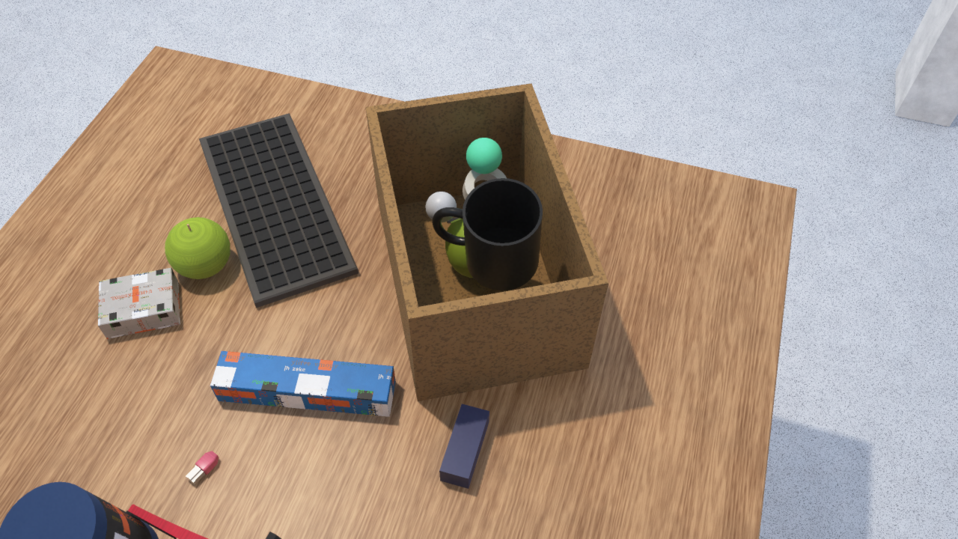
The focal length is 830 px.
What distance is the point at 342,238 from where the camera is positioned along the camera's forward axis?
104.5 centimetres

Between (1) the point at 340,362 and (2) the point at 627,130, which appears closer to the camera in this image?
(1) the point at 340,362

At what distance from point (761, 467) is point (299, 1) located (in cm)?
197.8

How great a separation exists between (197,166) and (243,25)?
52.60 inches

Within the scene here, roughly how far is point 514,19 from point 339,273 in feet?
5.06

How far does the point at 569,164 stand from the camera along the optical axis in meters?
1.14

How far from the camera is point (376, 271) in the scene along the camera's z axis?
3.386 feet

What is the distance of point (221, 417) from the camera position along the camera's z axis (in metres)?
0.91

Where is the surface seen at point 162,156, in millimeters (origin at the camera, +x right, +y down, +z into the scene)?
(-439, -157, 1146)

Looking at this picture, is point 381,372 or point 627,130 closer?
point 381,372

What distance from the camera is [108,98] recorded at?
2.14 metres

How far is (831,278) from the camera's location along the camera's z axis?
71.61 inches

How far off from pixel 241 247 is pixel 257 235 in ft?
0.08

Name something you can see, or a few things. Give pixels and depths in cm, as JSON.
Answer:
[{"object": "ball", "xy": [483, 156], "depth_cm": 96.3}, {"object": "keyboard", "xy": [276, 210], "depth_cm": 106.7}]

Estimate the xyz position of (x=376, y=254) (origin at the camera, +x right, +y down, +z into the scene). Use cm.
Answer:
(-13.0, -1.9, 104.7)

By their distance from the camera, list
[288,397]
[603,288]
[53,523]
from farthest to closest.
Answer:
[288,397] → [603,288] → [53,523]

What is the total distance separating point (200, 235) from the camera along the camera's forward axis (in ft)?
3.20

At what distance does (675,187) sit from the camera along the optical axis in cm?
112.0
